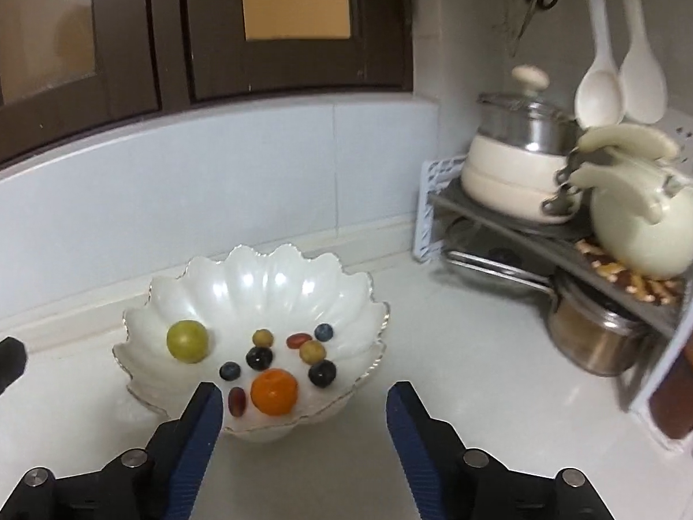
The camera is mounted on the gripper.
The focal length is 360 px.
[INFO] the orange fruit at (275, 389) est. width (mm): 43
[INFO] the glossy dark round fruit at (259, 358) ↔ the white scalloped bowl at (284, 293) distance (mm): 121
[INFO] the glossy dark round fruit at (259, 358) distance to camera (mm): 364
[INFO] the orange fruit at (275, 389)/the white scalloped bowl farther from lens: white scalloped bowl
